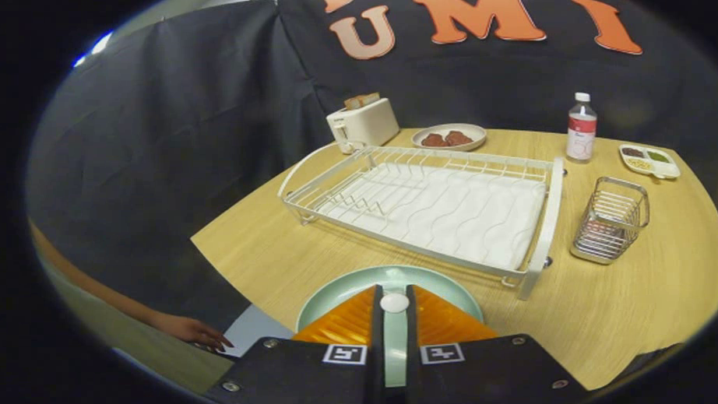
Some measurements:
Query: I want to know how far the bottle @ (580,128) is from the camera. Reply in plain English.
Result: Its depth is about 13.0 in.
Query: Given the white toaster @ (363,121) and the spot at (185,98), return the one farther from the camera. Reply in plain English.
Result: The spot at (185,98), I'd say.
Query: Tell me the distance between the white toaster @ (363,121) and the bottle @ (580,128). Reply in plain English.
Result: My estimate is 20.7 in.
Query: How distant is the spot at (391,235) from the spot at (297,275)? Reply in plain English.
Result: The distance is about 6.7 in.
Query: Which is the more distant of the spot at (297,275) and the spot at (291,53)? Reply in plain English.
Result: Farther: the spot at (291,53)
Query: How much extra distance from the camera does the spot at (483,93) have compared with the spot at (391,235)? Reply in plain English.
Result: Approximately 7.9 in.
